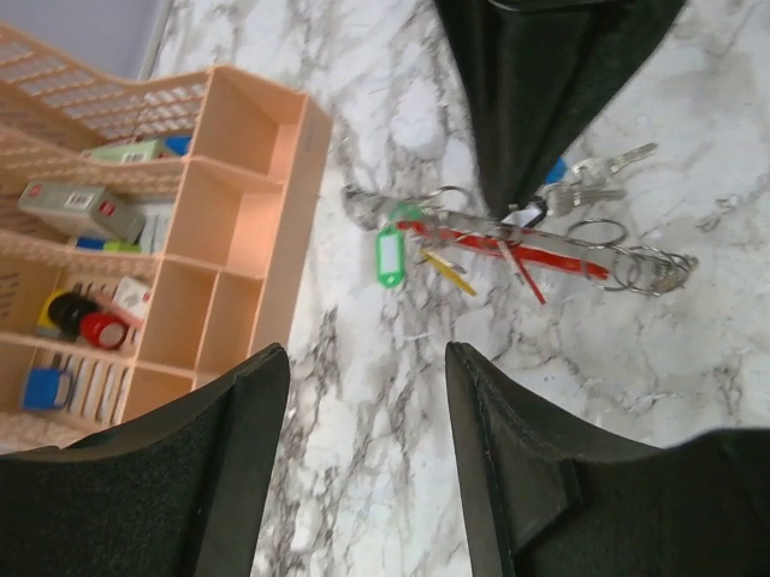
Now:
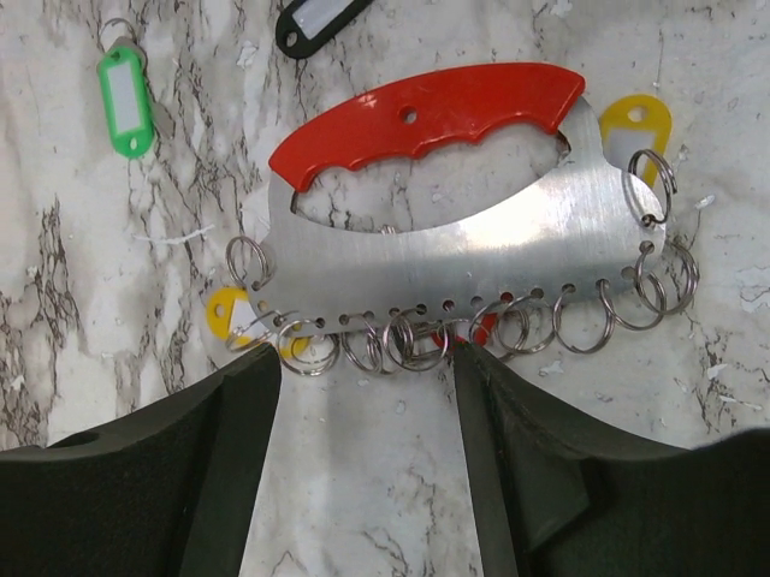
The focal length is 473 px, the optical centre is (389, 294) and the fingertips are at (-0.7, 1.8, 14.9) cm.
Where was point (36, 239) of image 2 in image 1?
[318, 327]
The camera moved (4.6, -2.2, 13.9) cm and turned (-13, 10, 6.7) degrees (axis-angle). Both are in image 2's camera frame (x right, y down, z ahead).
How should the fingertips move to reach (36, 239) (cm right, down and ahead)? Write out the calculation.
Same point in image 1: (318, 327)
Lens distortion: small
Corrected for the turn = (318, 327) rotated by (13, -10, -6.7) degrees = (227, 232)
Disparity in x = 227 - 36 = 191 px
Pixels from centre = 227 - 389 = -162 px
Depth = (focal length * move right - pixels from centre * move ahead) / disparity = (473 * 4.6 - (-162) * 13.9) / 191 = (2175.8 - (-2251.8)) / 191 = 4427.6 / 191 = 23.2 cm
Right of the camera: about -17.6 cm
Down from the camera: about -2.7 cm
Offset = (right, down, depth) - fingertips = (-17.6, -2.7, 23.2) - (-0.7, 1.8, 14.9) = (-16.9, -4.5, 8.3) cm
Between the fingers? no
